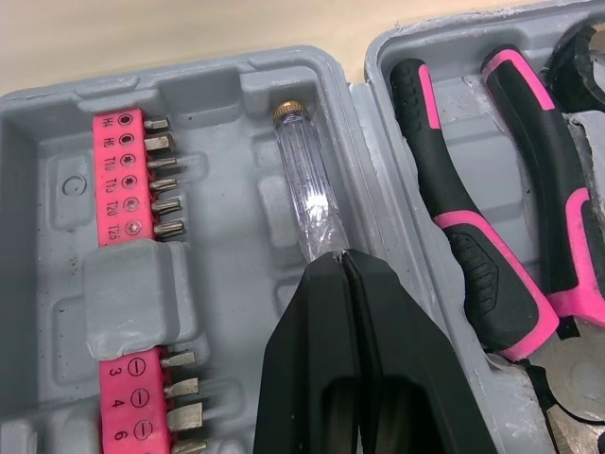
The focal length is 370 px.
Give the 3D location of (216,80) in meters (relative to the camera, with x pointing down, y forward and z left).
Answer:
(-0.051, 0.129, 0.031)

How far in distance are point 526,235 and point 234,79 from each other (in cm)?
11.3

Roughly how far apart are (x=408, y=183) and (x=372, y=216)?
1.7 centimetres

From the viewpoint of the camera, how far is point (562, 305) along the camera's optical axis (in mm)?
109

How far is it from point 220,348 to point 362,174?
6.9 centimetres

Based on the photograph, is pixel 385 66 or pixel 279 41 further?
pixel 279 41

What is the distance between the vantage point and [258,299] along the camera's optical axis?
115mm

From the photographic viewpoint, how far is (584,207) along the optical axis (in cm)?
11.7

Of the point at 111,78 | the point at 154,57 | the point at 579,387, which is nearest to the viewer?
the point at 579,387

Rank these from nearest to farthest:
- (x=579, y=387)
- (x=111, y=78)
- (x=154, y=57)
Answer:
(x=579, y=387), (x=111, y=78), (x=154, y=57)

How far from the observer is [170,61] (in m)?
0.154

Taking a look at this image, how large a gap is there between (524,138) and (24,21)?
0.211 meters

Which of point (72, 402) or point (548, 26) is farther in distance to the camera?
point (548, 26)

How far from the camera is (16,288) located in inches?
4.35

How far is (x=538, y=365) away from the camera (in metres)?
0.104

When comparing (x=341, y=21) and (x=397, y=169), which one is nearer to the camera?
(x=397, y=169)

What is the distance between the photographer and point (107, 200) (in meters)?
0.115

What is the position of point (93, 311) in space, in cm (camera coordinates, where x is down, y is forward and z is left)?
(2.3, 10.2, 5.9)

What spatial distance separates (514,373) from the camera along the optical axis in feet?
0.344

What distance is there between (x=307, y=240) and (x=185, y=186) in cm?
4.6

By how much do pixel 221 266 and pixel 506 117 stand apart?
11.5 cm

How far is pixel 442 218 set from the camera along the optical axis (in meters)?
0.117

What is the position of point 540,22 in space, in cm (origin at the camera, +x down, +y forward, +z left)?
(-7.8, 14.1, -8.9)
